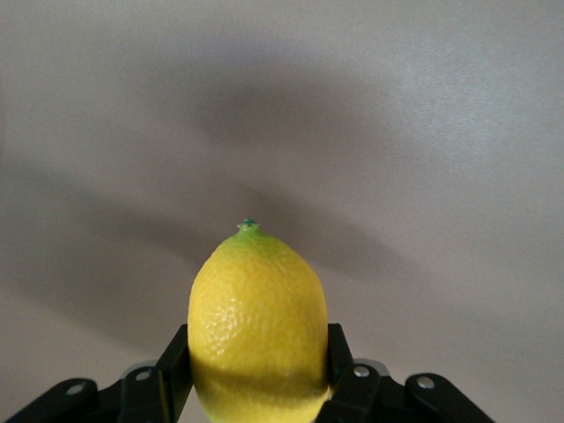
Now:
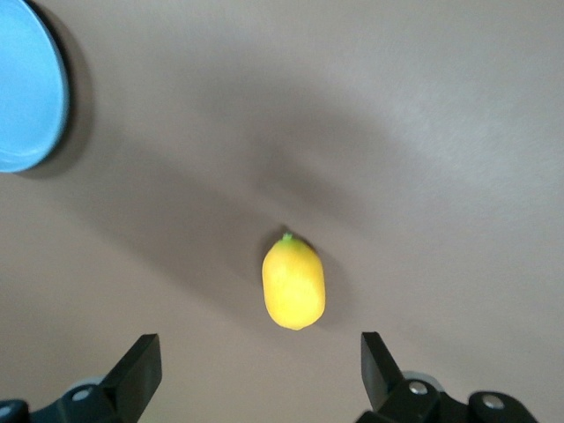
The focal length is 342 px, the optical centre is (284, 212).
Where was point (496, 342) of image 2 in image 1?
out of view
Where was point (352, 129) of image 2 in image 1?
[358, 44]
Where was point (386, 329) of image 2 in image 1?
[444, 360]
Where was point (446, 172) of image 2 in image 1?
[531, 94]
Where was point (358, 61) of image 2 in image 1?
out of view
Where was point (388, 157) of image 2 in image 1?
[424, 83]
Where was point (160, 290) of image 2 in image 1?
[103, 338]
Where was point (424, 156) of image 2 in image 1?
[489, 71]
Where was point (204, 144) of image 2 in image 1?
[119, 109]
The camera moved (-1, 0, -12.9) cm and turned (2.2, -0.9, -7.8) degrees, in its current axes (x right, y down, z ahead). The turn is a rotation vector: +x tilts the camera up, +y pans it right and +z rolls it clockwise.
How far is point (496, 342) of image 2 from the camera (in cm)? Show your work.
In image 1: out of view, so can't triangulate
Depth ≈ 32.1 cm
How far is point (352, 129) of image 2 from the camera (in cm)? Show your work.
In image 1: (358, 44)
Lens distortion: small
Corrected for the turn = (358, 44) rotated by (-2.2, 0.9, 7.8) degrees = (383, 71)
Parallax in y = 71 − 129 = -58 px
Pixels from centre = 71 − 212 = -141 px
Depth = (focal length × move down − pixels from centre × move ahead) ÷ parallax = (342 × 0 − (-141) × (-12.9)) ÷ (-58) = (0 − 1818.9) ÷ (-58) = -1818.9 ÷ (-58) = 31.4 cm
